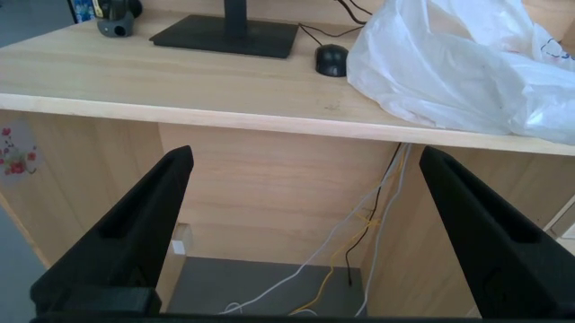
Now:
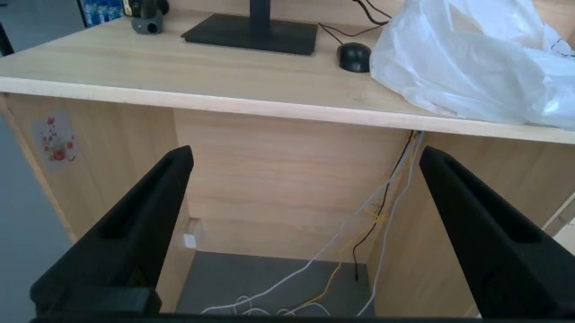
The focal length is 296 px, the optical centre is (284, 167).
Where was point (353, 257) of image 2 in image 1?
[346, 262]
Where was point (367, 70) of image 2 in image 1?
[343, 74]
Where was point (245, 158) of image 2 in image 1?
[232, 162]
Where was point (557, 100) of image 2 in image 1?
[540, 111]
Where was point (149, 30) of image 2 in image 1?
[117, 33]
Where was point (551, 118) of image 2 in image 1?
[534, 131]
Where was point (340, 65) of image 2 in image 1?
[317, 70]
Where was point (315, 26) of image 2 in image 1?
[295, 27]
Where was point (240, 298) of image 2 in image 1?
[230, 305]
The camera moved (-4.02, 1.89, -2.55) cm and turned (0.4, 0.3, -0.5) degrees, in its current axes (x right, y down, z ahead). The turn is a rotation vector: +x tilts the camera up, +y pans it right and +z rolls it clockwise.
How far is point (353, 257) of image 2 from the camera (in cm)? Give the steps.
Match in image 1: (346, 262)
Lens distortion: small
Without the rotation = (346, 262) rotated by (-0.4, -0.3, 0.5) degrees = (344, 265)
Parallax in x = 344 - 353 = -9 px, too small to triangulate
Depth by eye ≈ 110.7 cm
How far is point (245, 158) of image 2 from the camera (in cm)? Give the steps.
Match in image 1: (232, 162)
Lens distortion: small
Without the rotation = (232, 162) rotated by (-0.4, -0.3, 0.5) degrees = (230, 164)
Parallax in x = 230 - 245 = -15 px
Pixels from centre = 230 - 284 = -54 px
Depth = (focal length * move right - pixels from centre * move ahead) / parallax = (296 * (-4.02) - (-54) * (-2.55)) / (-15) = (-1189.92 - 137.7) / (-15) = -1327.62 / (-15) = 88.5 cm
